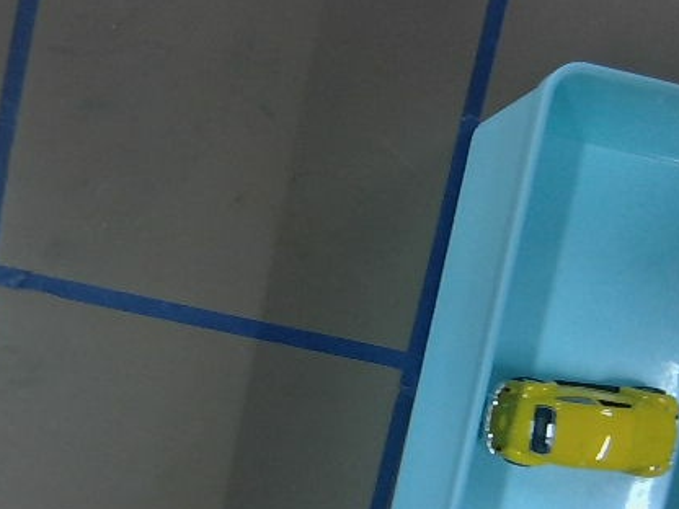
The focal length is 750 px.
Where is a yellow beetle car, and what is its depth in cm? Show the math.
Location: (563, 423)
Edge pixels: (578, 467), (585, 384)
Size in the image = √((585 − 578)² + (467 − 384)²) = 83 px
True size ≈ 4.6 cm
Depth = focal length × true size / size in the image = 750 × 4.6 / 83 = 41.6 cm
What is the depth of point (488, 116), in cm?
41.1
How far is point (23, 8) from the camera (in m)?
0.386
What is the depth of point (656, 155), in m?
0.414
